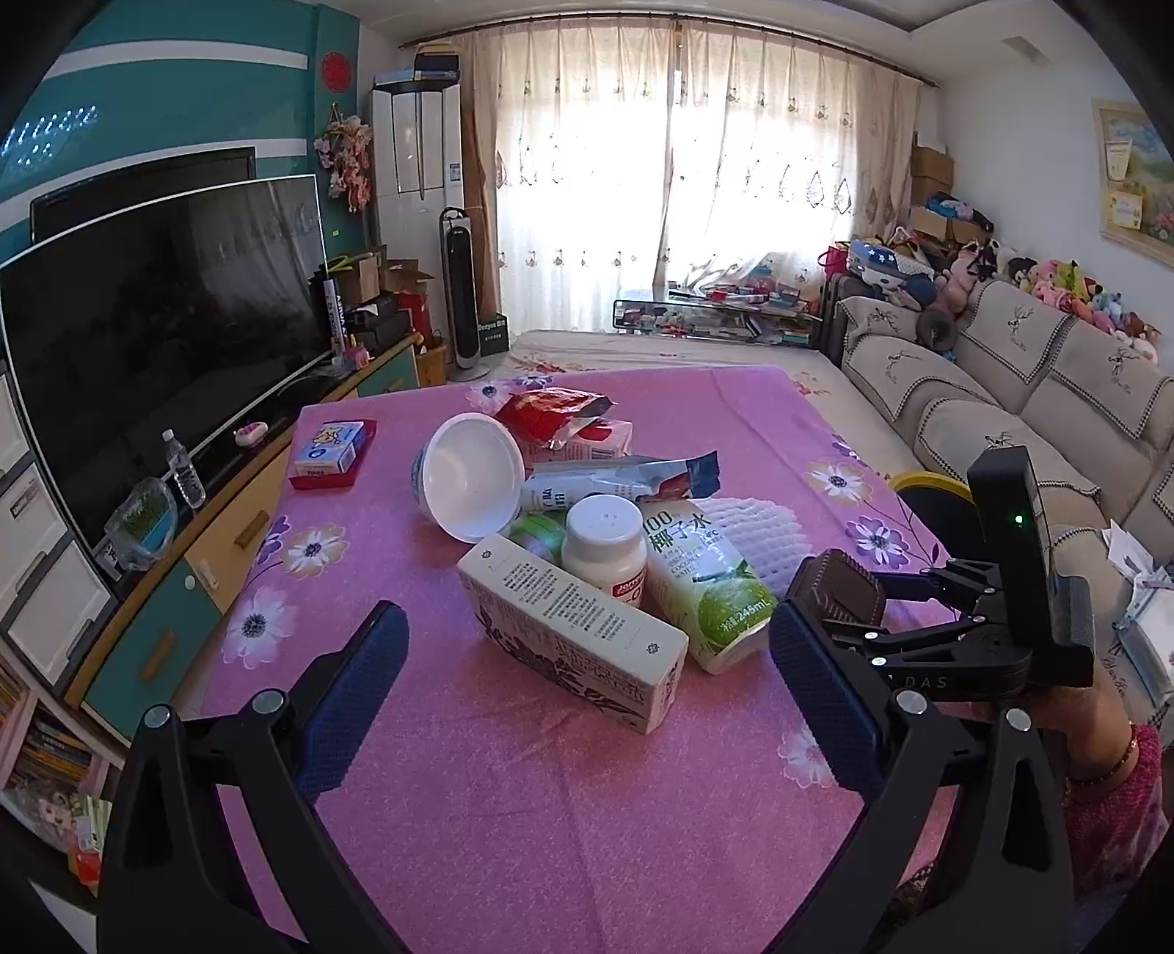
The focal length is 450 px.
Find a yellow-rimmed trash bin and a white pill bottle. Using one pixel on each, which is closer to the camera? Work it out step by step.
Yellow-rimmed trash bin: pixel (924, 484), depth ~ 47.8 cm
White pill bottle: pixel (605, 547), depth ~ 22.0 cm
Depths: 22.0 < 47.8
Closer: white pill bottle
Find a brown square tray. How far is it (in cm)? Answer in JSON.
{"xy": [836, 591], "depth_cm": 23.8}
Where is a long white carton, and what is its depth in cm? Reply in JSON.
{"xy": [569, 624], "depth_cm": 19.2}
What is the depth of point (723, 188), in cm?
225.5
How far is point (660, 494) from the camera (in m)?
0.259
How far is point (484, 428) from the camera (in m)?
0.335
